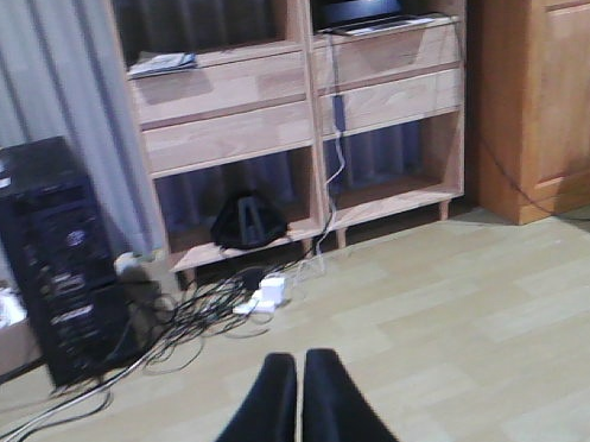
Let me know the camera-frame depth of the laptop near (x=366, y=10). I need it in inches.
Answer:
81.8
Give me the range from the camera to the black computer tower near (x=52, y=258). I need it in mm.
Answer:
1540
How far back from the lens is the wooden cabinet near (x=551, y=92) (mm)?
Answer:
2071
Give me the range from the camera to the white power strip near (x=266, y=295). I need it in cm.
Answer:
194.5
